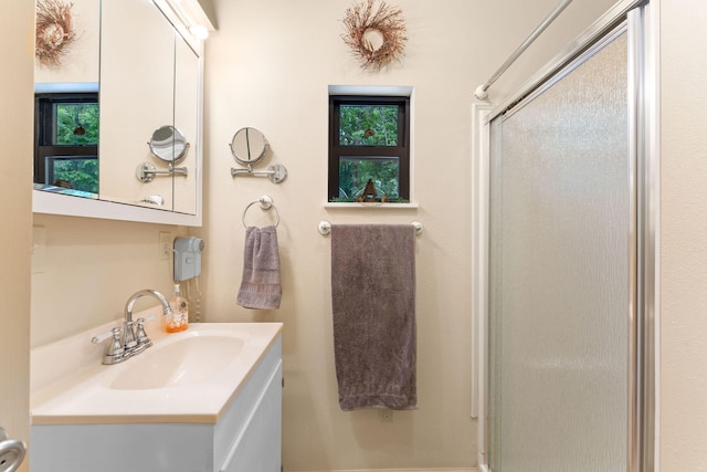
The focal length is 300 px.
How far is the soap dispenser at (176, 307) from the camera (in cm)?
116.8
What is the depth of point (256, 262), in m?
1.297
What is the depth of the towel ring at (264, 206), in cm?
137.0
